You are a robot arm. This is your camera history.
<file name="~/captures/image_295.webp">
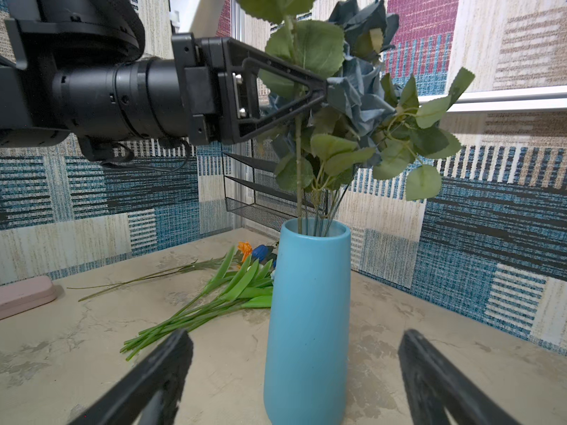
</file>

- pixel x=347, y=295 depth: 24 cm
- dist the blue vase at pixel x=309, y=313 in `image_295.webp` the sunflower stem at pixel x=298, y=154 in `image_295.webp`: 14 cm
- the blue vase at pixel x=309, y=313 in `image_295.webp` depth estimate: 23 cm
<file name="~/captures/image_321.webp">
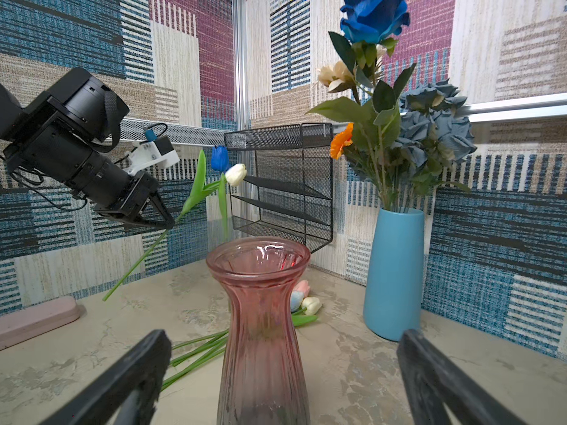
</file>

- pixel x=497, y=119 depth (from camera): 40 cm
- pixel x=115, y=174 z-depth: 33 cm
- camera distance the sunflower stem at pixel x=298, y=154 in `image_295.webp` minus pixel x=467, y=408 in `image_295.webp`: 15 cm
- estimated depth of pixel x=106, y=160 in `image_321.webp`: 33 cm
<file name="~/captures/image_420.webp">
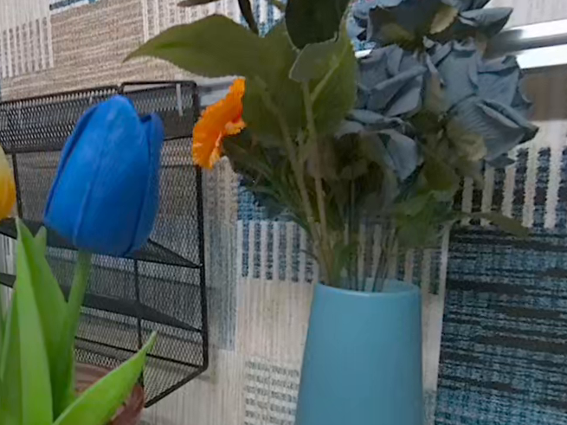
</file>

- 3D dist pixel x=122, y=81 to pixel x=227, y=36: 42 cm
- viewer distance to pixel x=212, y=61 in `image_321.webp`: 80 cm
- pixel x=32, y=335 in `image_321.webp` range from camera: 44 cm
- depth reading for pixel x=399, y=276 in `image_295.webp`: 58 cm
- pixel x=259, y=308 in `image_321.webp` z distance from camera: 20 cm
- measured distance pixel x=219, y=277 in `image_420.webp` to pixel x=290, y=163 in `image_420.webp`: 30 cm
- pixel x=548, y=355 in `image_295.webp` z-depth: 37 cm
